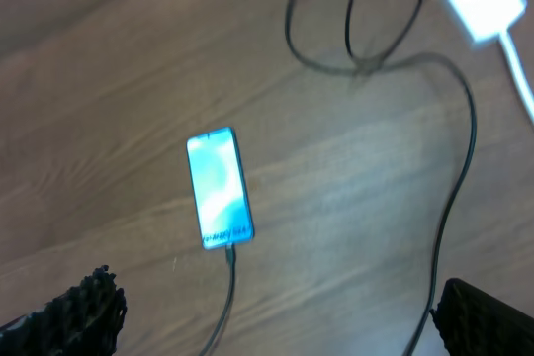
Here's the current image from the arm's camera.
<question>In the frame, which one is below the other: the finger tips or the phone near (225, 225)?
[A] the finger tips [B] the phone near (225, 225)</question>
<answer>A</answer>
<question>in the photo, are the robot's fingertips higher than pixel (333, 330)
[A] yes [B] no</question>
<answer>A</answer>
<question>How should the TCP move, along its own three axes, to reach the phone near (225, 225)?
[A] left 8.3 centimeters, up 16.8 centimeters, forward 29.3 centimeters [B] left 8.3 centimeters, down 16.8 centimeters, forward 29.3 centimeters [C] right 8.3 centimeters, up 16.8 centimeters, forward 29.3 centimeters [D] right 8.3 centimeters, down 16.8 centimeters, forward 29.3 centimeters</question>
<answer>B</answer>
